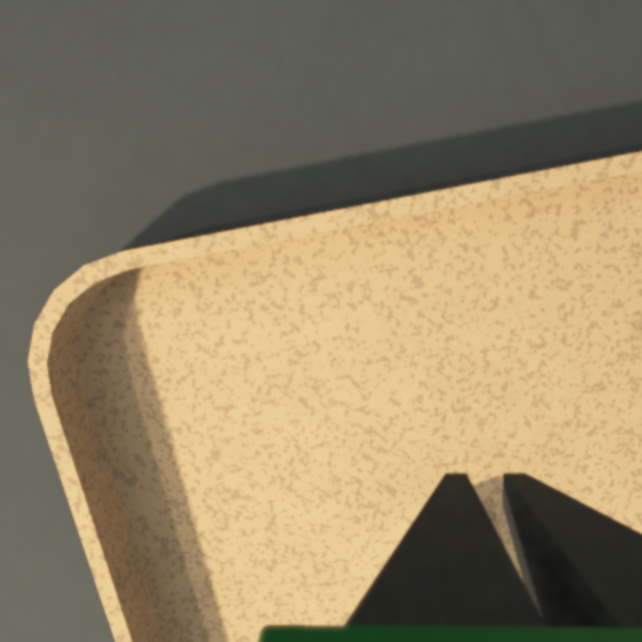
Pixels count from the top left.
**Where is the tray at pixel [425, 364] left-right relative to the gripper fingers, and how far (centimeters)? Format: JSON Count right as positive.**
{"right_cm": -0.8}

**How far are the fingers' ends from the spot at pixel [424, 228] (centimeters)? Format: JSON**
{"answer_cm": 10.9}

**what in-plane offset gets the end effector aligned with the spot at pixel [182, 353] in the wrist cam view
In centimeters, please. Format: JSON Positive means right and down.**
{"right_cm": -10.6, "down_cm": -1.1}

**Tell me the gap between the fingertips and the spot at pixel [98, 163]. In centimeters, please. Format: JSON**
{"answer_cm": 18.1}

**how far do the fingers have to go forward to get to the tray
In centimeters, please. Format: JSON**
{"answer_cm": 9.1}

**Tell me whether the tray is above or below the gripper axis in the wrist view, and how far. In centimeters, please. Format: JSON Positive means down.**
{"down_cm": -0.6}

